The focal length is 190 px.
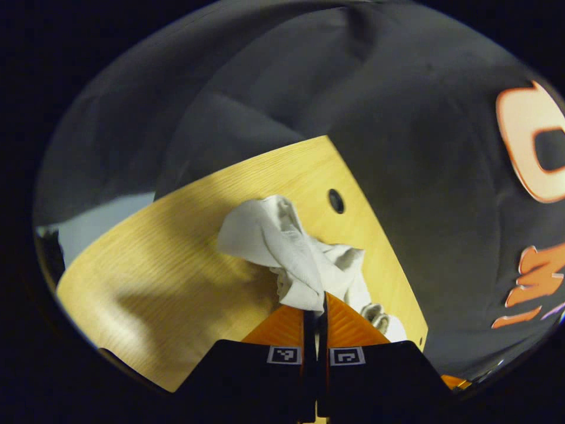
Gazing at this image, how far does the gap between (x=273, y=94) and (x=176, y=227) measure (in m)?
0.360

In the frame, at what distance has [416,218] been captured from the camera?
1.340 ft

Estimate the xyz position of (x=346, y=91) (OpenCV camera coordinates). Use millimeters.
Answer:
(121, -295, 308)

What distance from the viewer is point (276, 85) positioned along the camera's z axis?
0.316m

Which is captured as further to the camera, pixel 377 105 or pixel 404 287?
pixel 404 287

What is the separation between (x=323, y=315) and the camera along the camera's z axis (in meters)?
0.101

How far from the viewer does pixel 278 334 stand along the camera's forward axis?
82 millimetres

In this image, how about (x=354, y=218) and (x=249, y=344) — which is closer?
(x=249, y=344)

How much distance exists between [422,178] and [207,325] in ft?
1.636

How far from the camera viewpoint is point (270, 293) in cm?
20.0

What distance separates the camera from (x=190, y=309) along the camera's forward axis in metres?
0.138

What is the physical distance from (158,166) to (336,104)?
416mm

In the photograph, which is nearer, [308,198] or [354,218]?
[308,198]

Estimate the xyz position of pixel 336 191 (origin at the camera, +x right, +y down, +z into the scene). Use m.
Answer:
(0.119, -0.053, 0.401)

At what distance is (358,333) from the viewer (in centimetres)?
7.5

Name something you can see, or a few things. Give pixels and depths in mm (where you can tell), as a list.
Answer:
- black booth wall [440,176]: 309 mm
- wooden table [175,265]: 148 mm
- white trousers [287,250]

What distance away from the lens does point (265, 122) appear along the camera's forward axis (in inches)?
16.15

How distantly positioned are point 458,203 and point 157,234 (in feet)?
1.805
